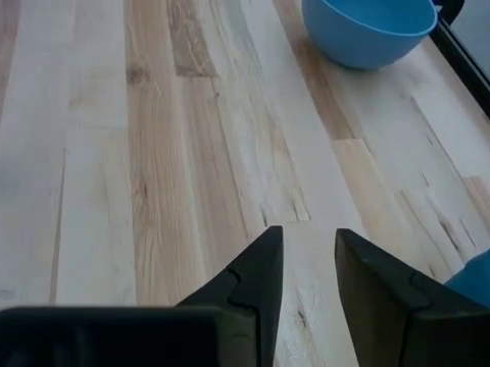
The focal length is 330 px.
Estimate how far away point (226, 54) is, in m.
0.349
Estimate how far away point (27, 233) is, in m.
0.211
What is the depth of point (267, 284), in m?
0.069
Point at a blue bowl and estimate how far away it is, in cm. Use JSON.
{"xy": [364, 32], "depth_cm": 31.3}
